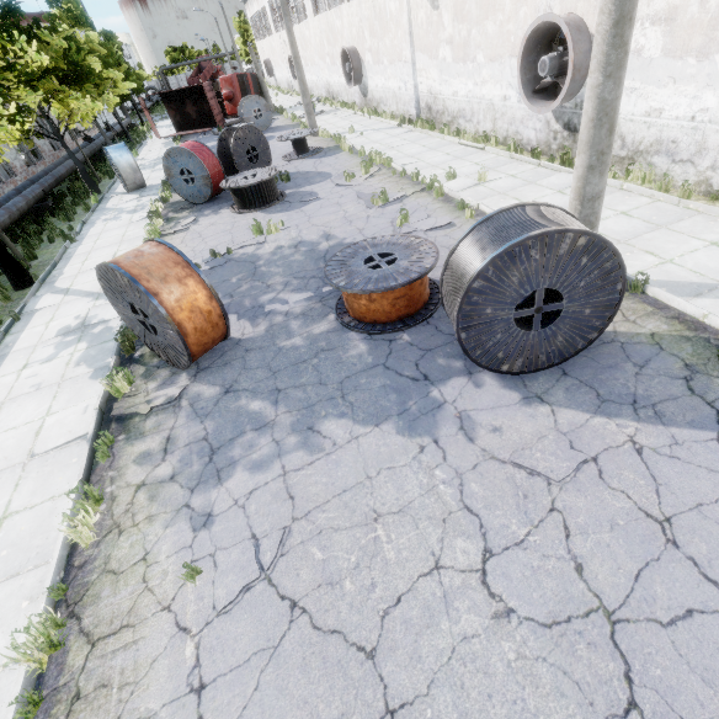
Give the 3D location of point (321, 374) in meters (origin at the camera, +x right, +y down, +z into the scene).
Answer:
(-0.59, 0.24, 6.33)

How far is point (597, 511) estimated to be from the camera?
389cm

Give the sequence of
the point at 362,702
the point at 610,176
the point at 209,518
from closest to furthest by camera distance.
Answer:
the point at 362,702 → the point at 209,518 → the point at 610,176

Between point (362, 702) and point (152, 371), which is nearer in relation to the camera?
point (362, 702)

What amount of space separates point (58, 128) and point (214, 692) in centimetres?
2487

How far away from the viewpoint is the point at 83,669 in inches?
150

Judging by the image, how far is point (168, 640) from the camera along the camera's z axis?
3837 millimetres

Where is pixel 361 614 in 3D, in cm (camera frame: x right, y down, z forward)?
(2, 234, 365)

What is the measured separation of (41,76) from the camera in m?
16.7

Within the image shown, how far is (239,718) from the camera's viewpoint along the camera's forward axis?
328 centimetres

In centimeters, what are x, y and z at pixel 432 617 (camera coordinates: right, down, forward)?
(66, 229, 351)

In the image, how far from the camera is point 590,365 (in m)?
5.34

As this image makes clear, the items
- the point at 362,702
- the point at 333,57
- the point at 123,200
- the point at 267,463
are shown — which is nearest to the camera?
the point at 362,702

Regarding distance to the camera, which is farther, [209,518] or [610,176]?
[610,176]

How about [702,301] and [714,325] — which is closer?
[714,325]

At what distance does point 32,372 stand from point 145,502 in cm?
520

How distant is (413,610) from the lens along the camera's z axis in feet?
11.8

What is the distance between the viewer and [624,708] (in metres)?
2.83

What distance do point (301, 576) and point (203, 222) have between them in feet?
42.2

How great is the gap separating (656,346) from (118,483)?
7.62 metres

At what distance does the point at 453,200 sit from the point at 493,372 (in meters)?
7.27

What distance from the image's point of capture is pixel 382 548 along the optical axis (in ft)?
13.3

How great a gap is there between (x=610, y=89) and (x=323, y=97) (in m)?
33.3
